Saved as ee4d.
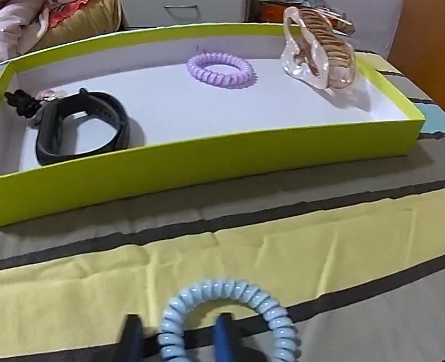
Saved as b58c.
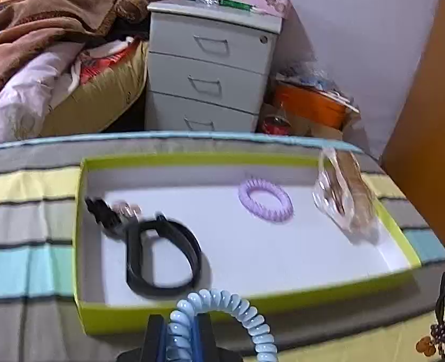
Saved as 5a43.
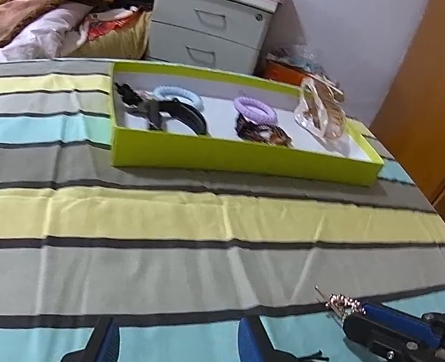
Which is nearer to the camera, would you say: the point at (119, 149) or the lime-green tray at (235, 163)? The point at (119, 149) is the nearer one.
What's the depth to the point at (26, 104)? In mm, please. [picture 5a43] That's 280 millimeters.
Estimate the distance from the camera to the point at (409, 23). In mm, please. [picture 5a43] Looks like 1226 millimeters.
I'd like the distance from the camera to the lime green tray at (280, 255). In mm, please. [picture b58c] Estimated at 265 millimeters.
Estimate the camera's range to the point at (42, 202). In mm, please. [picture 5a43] It's about 194 millimeters away.
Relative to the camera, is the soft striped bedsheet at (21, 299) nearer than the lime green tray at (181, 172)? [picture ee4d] yes
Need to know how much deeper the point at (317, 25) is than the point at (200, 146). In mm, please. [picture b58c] About 880 millimeters further away.
